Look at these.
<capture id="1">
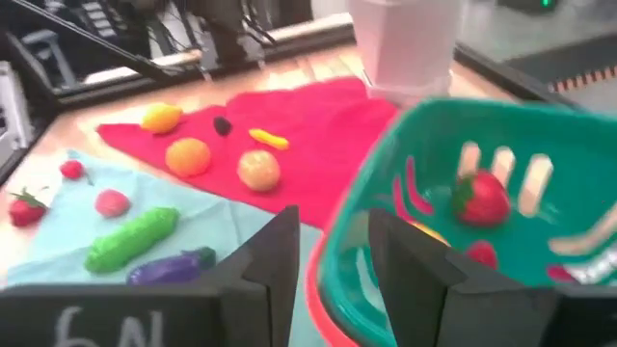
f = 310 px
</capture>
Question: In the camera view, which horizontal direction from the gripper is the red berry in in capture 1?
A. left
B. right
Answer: A. left

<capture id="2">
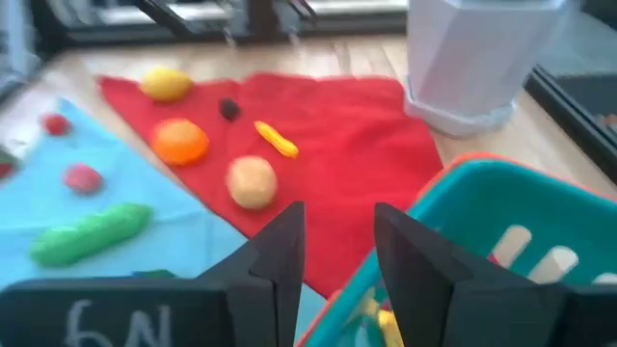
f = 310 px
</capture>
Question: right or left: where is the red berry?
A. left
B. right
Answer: A. left

